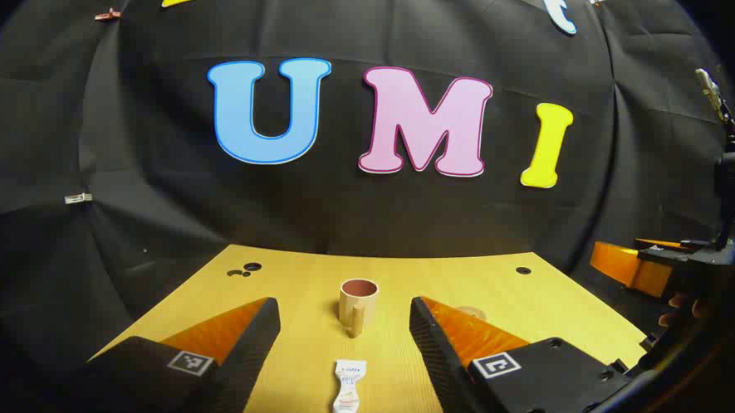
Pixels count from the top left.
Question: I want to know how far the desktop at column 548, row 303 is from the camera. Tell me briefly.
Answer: Close to 53.4 cm.

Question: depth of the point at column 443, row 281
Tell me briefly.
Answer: Looks like 69.4 cm.

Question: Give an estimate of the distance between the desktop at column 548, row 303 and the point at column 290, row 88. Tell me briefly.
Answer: Around 93.1 cm.

